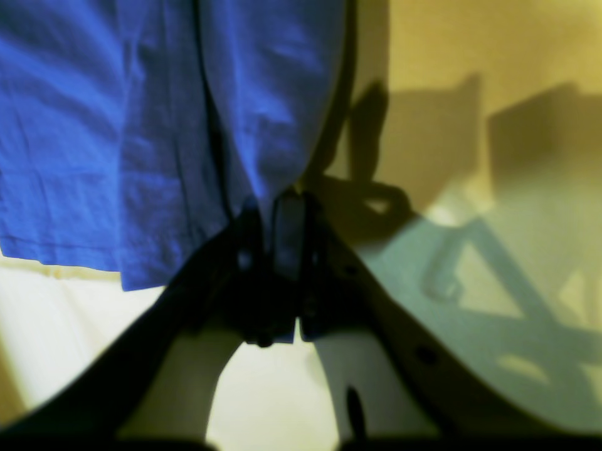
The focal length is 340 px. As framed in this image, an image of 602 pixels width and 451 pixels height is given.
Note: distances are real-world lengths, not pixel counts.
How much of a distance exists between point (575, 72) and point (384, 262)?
0.091 m

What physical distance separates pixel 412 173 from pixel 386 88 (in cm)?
3.4

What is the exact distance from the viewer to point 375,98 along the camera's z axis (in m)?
0.133

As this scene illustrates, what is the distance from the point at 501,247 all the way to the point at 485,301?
0.025 metres

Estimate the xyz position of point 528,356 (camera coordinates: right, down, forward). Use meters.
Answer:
(0.092, 0.053, 0.144)

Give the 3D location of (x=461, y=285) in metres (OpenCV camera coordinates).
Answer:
(0.066, 0.025, 0.145)

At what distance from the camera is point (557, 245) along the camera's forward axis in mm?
128

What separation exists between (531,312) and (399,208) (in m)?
0.064

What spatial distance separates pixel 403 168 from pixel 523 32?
5.4cm

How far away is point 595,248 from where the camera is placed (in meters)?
0.124

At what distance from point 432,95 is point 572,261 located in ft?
0.255

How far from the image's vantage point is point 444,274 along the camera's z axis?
146 mm

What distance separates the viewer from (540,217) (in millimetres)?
127

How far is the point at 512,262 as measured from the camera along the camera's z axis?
0.441 feet

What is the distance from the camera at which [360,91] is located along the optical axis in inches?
5.28

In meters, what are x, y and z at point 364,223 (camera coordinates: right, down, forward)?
(0.027, -0.001, 0.152)

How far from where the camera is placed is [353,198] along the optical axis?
0.151m

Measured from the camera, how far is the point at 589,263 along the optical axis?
126 millimetres
